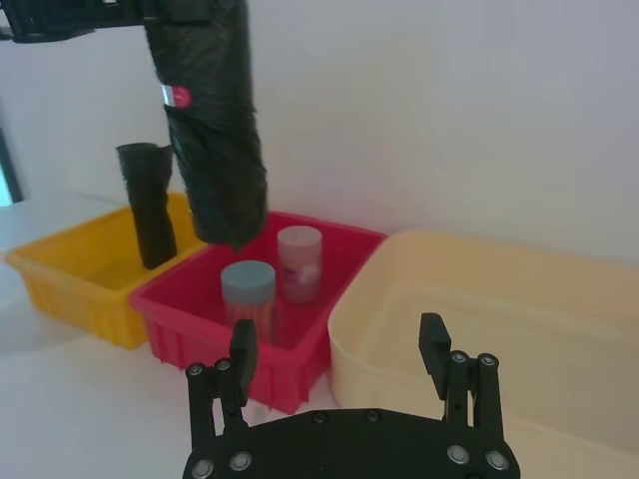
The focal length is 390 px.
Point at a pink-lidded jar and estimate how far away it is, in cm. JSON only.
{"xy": [298, 241], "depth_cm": 43.0}
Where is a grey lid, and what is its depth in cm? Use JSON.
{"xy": [247, 279], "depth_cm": 36.5}
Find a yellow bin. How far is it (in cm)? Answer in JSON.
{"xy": [98, 251], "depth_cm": 51.1}
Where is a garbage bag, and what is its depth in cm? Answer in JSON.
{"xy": [203, 60], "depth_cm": 18.8}
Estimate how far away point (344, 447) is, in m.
0.103
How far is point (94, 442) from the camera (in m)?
0.298
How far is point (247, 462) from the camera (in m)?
0.100
